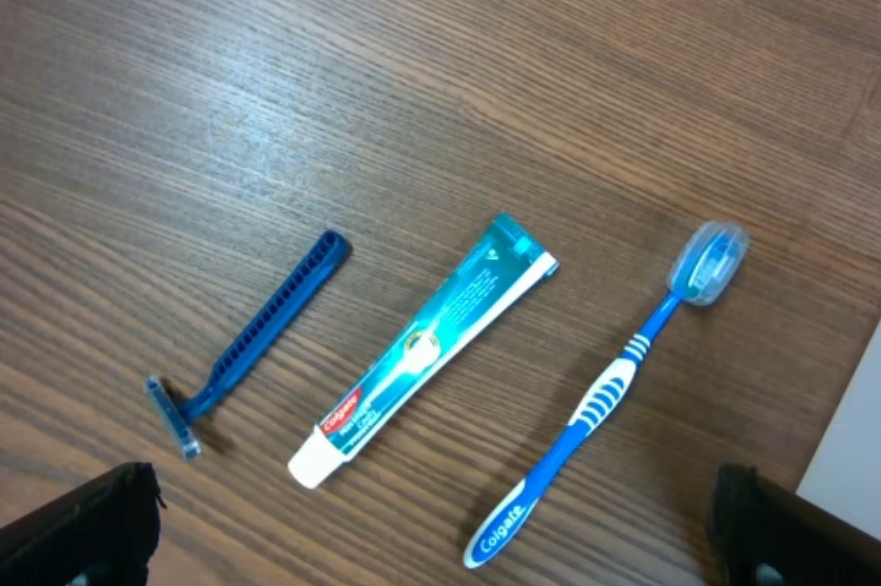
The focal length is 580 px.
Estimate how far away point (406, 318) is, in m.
0.26
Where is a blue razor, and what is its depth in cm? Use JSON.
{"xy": [327, 253], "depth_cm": 25.1}
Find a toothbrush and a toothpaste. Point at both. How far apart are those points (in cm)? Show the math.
Toothbrush: at (712, 253), depth ~ 23.7 cm
Toothpaste: at (509, 260), depth ~ 25.0 cm
Gap across the image ~ 8.3 cm
Depth gap = 25.0 - 23.7 = 1.3 cm
Distance = sqrt(gap across the image**2 + depth gap**2) = sqrt(8.3**2 + 1.3**2) = 8.4 cm
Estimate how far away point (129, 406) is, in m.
0.26
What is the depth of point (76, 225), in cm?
26.1
